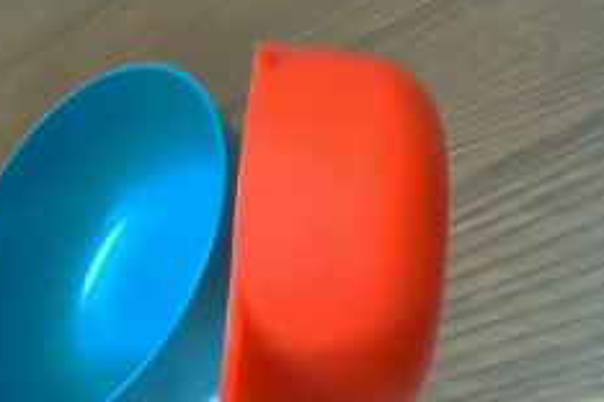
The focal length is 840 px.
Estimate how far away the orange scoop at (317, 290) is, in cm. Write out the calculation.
Actual size ≈ 2.4 cm
Opposite edges: (231, 282), (439, 302)
Size in pixels = sqrt((439 - 231)^2 + (302 - 282)^2) = 209 px
Distance from the camera = focal length * actual size / size in pixels = 840 * 2.4 / 209 = 9.6 cm
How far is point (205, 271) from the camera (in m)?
0.293
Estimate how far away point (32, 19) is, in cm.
66.7
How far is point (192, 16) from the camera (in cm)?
55.8
